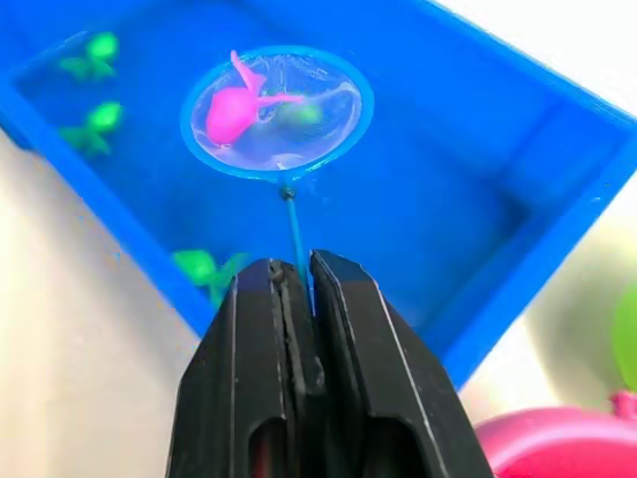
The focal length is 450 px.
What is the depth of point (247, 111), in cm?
18.9
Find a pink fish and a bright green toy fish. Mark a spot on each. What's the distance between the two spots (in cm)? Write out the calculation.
Pink fish: at (235, 106), depth: about 18.8 cm
Bright green toy fish: at (102, 50), depth: about 29.4 cm
Offset across the image: about 11.6 cm
Depth offset = 29.4 - 18.8 = 10.6 cm
Distance = sqrt(offset across the image^2 + depth offset^2) = sqrt(11.6^2 + 10.6^2) = 15.7 cm
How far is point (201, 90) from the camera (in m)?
0.184
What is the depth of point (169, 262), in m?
0.177
